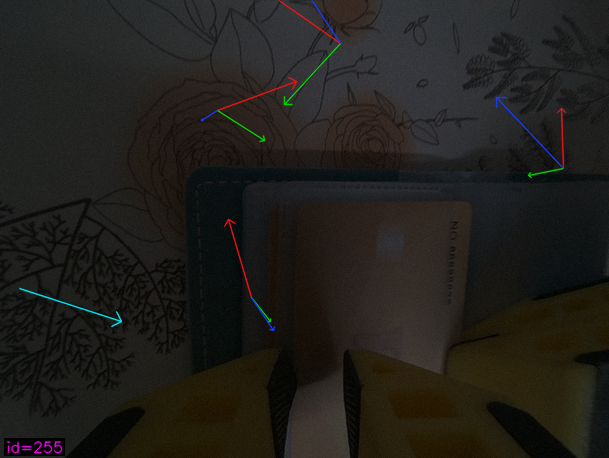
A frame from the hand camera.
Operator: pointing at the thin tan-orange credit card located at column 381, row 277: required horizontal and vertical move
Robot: Right 1.7 cm, then up 1.8 cm
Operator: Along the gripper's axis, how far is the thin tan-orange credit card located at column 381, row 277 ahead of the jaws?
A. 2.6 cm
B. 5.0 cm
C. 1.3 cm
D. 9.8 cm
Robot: C
